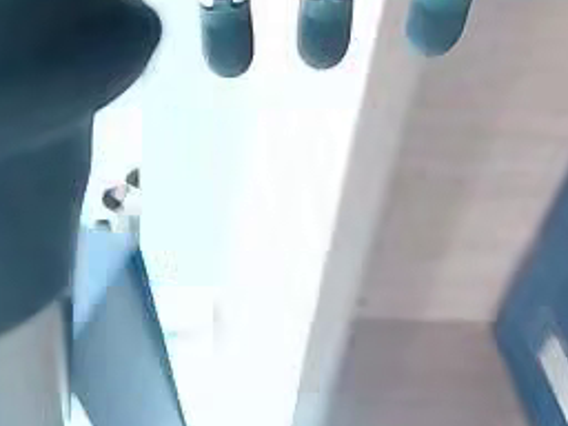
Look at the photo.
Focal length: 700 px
The real-world distance between the point at 509,7 and the point at 58,269 is approximately 20.0 in.
From where the picture was taken, the point at 65,203 is about 3.2 in away.
The picture puts the point at 34,158 at a depth of 2.9 in.
The point at 58,269 lies at roughly 3.5 in from the camera.
The camera sees the point at 21,178 at a depth of 3.0 in.
Measured from the camera, the closer of the point at 127,3 and the point at 509,7 is the point at 127,3.
The point at 34,158 and the point at 127,3 sit about 0.8 in from each other.
In camera coordinates, the point at 47,404 has a depth of 4.0 in.
